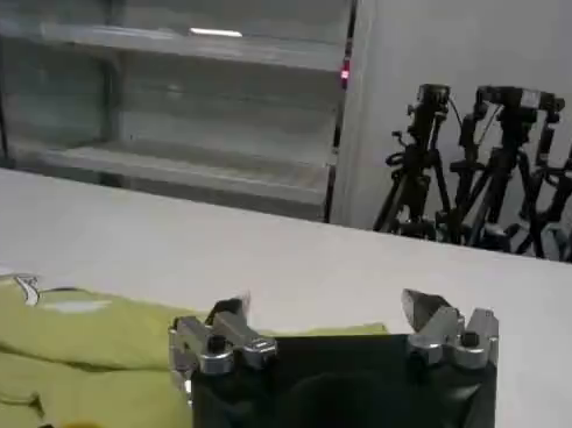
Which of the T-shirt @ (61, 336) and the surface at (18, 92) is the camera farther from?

surface at (18, 92)

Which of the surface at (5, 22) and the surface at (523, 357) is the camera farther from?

surface at (5, 22)

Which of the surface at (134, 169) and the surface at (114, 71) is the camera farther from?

surface at (114, 71)

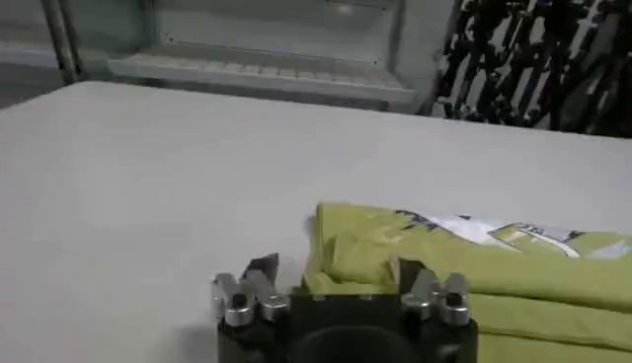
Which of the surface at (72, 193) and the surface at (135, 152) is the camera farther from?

surface at (135, 152)

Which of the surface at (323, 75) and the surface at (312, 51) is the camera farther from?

surface at (312, 51)

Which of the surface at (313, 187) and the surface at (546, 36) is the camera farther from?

surface at (546, 36)

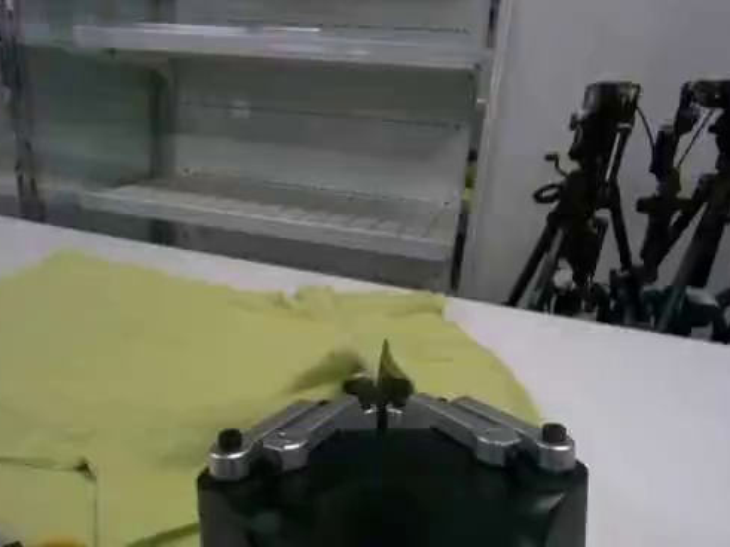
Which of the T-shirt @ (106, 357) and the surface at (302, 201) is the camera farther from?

surface at (302, 201)

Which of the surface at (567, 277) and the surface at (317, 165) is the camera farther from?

surface at (317, 165)

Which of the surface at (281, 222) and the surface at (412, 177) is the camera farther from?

surface at (412, 177)

